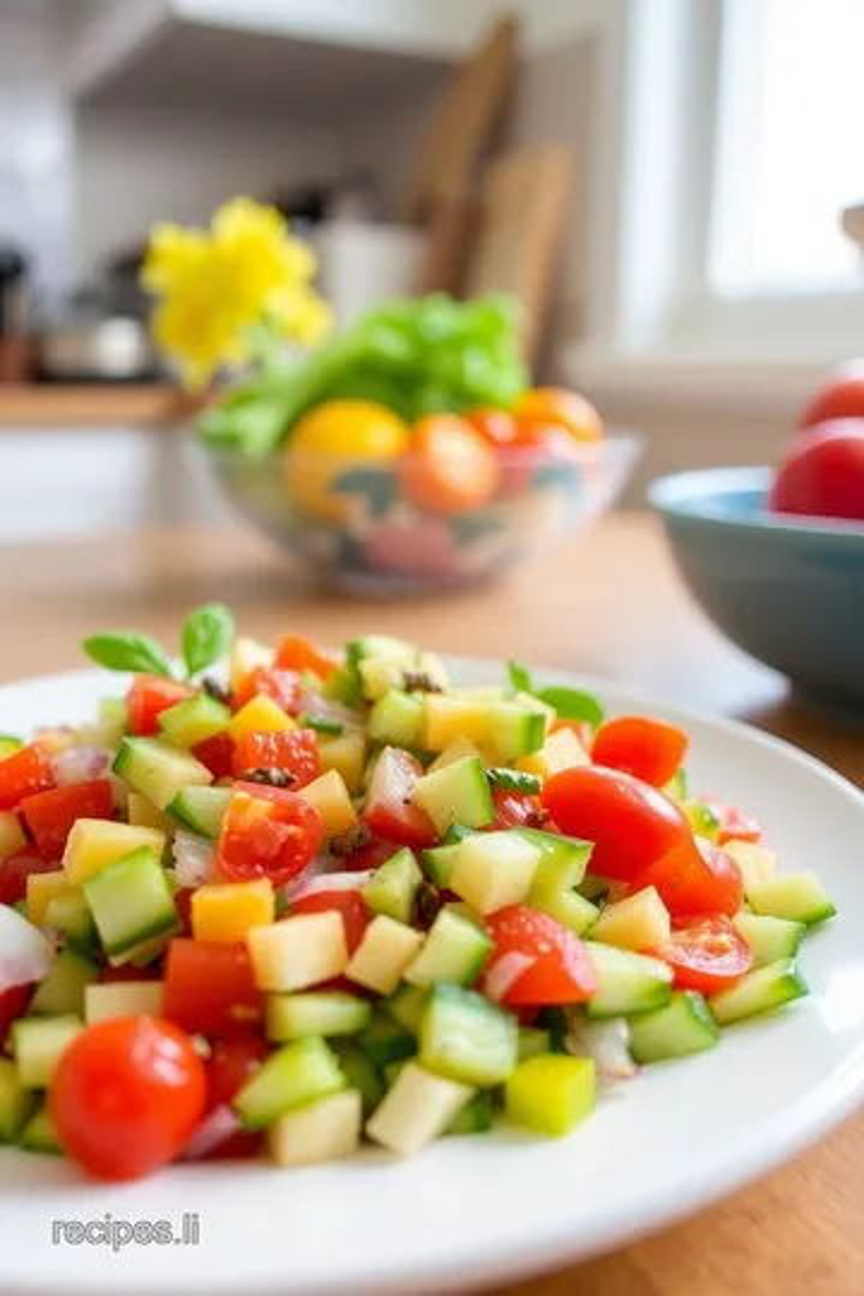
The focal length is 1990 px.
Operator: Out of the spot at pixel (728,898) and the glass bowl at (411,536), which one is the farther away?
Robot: glass bowl at (411,536)
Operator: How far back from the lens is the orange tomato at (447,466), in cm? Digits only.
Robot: 109.7
